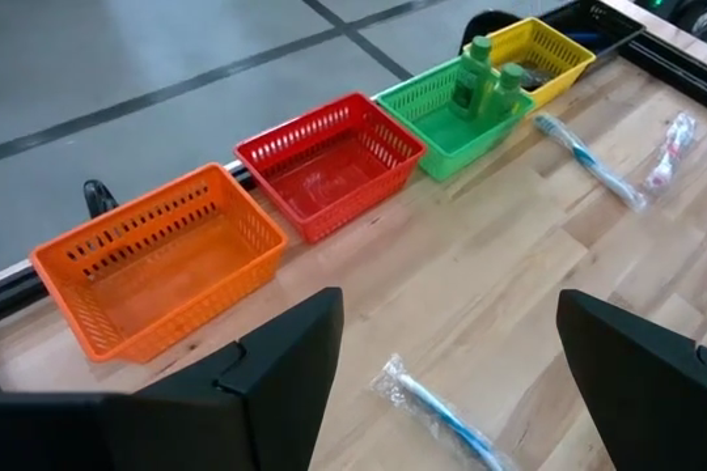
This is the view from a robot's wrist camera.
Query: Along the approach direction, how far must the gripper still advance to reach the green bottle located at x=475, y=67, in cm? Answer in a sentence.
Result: The remaining forward travel before the fingers are even with the green bottle located at x=475, y=67 is 42.1 cm.
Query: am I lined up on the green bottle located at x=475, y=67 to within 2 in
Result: nope
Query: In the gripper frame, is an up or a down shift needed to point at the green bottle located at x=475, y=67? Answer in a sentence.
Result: For pointing at the green bottle located at x=475, y=67, the required vertical shift in the tool frame is up.
